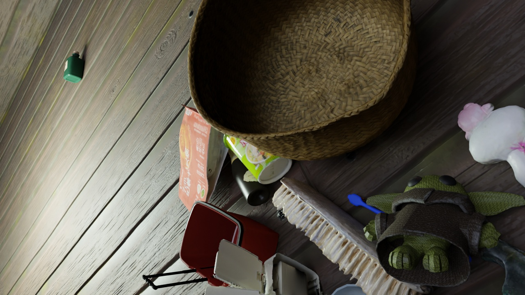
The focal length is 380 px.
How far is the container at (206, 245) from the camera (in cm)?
63.8
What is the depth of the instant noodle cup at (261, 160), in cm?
68.6
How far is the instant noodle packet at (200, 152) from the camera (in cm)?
80.0
